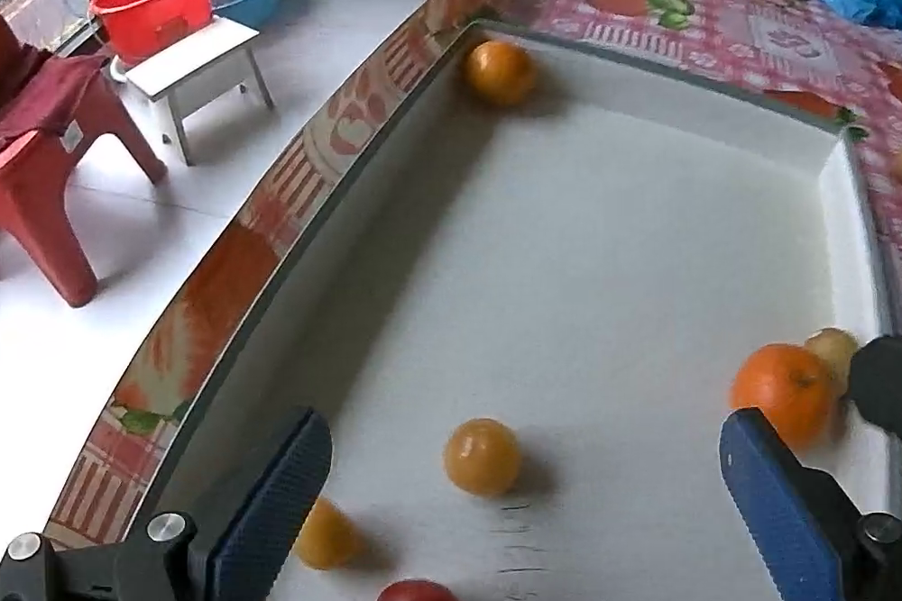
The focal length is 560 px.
For the orange at (501,73) to end up at the pale fruit at (833,349), does it shift right or left? Right.
From the white tray at (859,225), is the orange at (501,73) down or up in the frame? Up.
Compared with the white tray at (859,225), is the orange at (501,73) further right or left in the photo? Left.
Picture-wise, does getting the white tray at (859,225) to the pale fruit at (833,349) require moving it down or up? Down.
Would you say the orange at (501,73) is wider than 0.088 meters? (yes/no) No.
Okay, so there's the orange at (501,73). Is the pale fruit at (833,349) farther from the camera than that, or closer? Closer.
